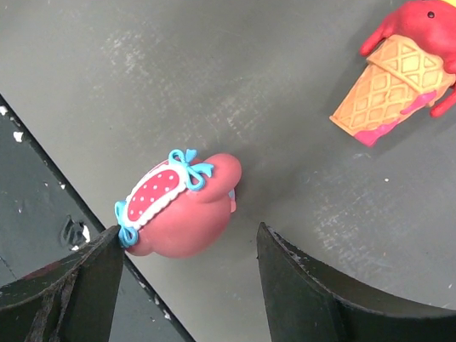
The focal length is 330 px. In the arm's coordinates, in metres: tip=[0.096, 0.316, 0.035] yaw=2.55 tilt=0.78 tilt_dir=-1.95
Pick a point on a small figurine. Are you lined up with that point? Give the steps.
Small figurine: at (176, 212)
Where the gripper would land if lowered vertically: (191, 232)
Gap right in the image ~ 0.001 m
Gap up in the image ~ 0.014 m
Image right, in the arm's axes = (cos(yaw), sin(yaw)) = (cos(2.55), sin(2.55)) = (-0.830, 0.558)
Image up, in the arm's axes = (-sin(yaw), cos(yaw)) = (-0.558, -0.830)
Move = gap right * image right + gap up * image up = 0.001 * (-0.830, 0.558) + 0.014 * (-0.558, -0.830) = (-0.009, -0.011) m
Target = tip + move = (0.096, 0.316) + (-0.009, -0.011) = (0.087, 0.305) m
Length of the move = sqrt((-0.009)**2 + (-0.011)**2) = 0.014 m
Lined up (within 0.02 m)? 0.014 < 0.02, so yes
